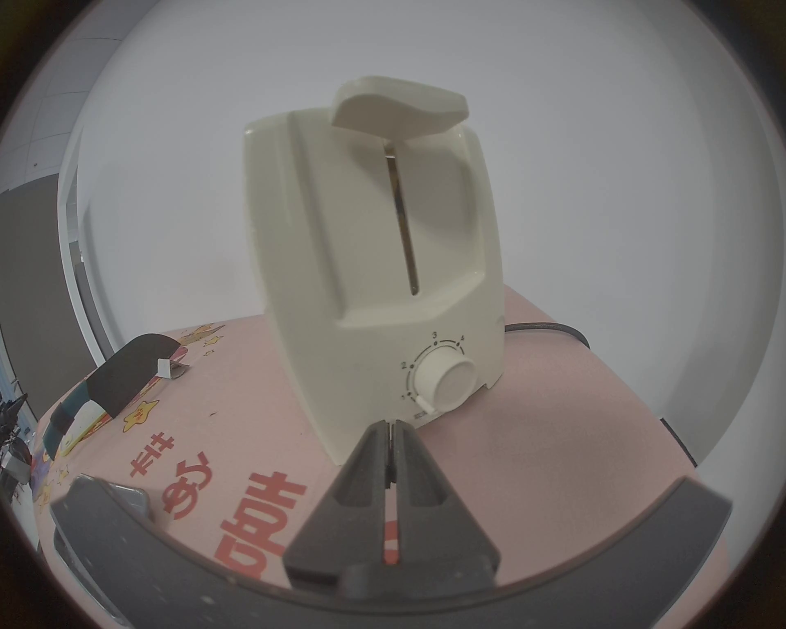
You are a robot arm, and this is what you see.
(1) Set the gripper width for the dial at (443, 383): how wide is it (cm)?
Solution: 3.0 cm
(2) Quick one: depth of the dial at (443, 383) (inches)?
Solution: 3.4 in
